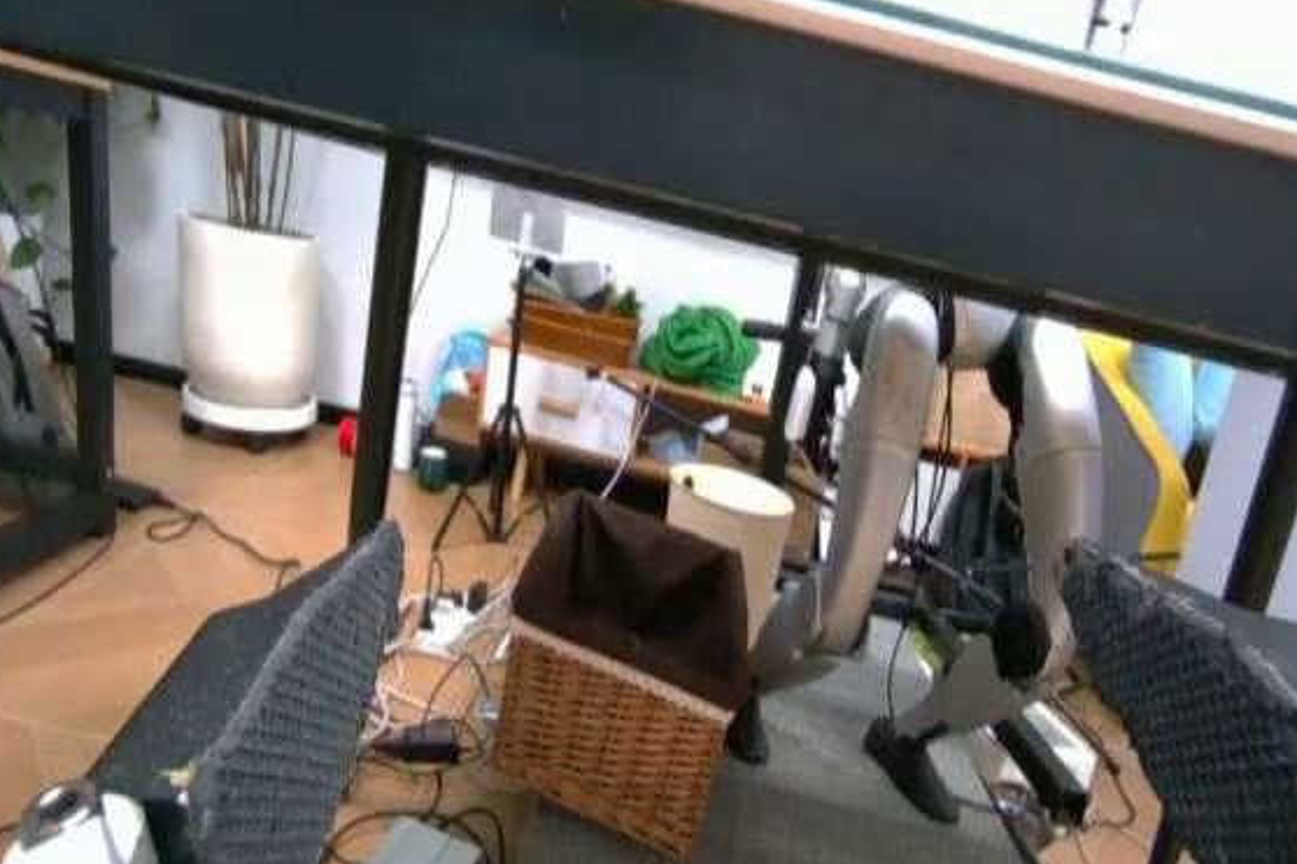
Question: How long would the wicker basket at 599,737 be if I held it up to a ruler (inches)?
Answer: Approx. 11.3 in

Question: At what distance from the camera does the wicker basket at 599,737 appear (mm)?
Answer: Approx. 997 mm

